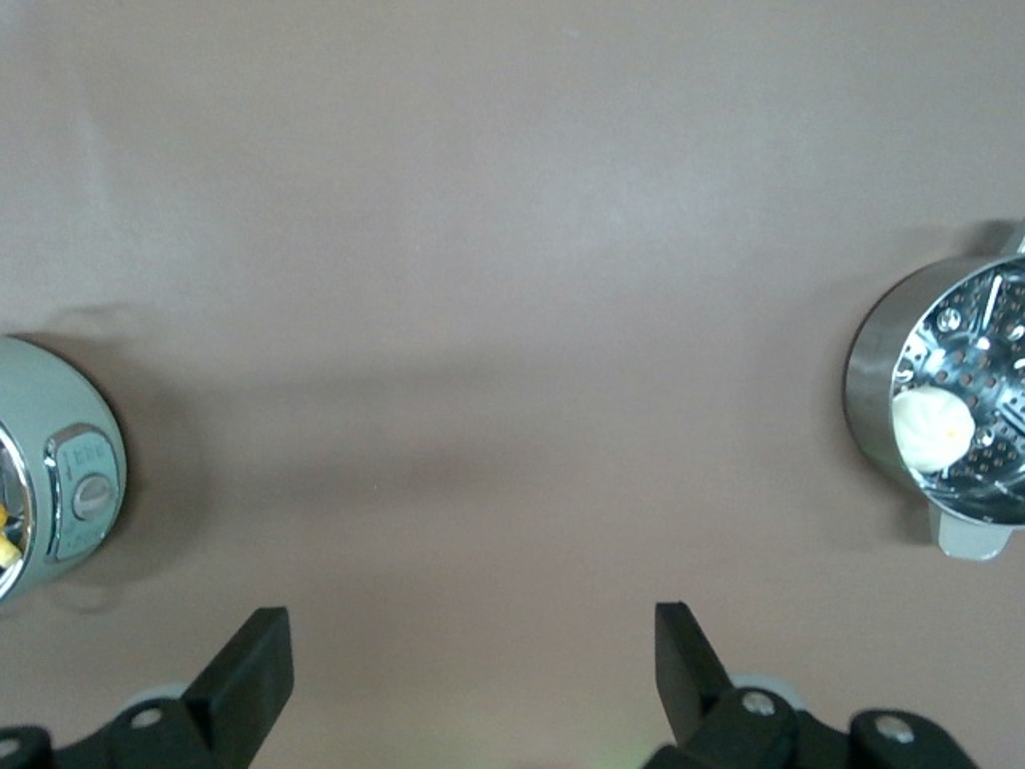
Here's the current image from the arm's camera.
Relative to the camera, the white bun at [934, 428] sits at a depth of 55.9 centimeters.
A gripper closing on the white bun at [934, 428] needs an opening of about 7.1 centimeters.
